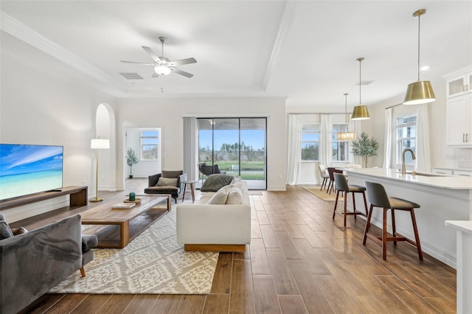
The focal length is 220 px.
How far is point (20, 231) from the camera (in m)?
1.992
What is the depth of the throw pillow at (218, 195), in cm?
282.0
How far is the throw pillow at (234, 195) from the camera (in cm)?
282.0
